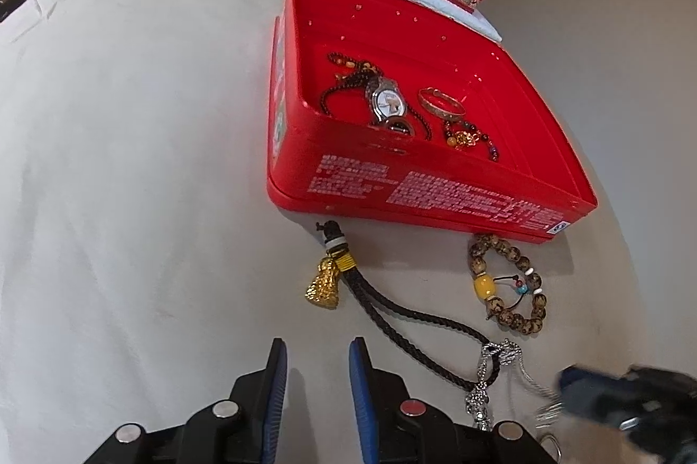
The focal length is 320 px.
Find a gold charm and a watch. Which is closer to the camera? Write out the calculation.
Gold charm: at (324, 286), depth ≈ 15.7 cm
Watch: at (386, 102), depth ≈ 21.4 cm
Comparison: 15.7 < 21.4
Closer to the camera: gold charm
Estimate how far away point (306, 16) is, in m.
0.246
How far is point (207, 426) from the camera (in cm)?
6.9
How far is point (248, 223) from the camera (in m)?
0.162
